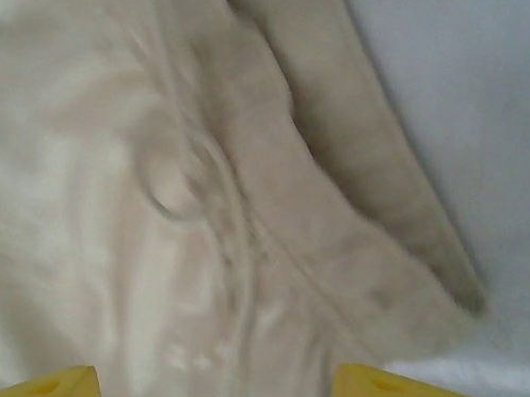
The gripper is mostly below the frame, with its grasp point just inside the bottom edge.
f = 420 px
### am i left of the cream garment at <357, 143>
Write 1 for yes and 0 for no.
1

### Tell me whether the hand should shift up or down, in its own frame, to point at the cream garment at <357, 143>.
up

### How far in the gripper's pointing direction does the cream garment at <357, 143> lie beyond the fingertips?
roughly 0.091 m

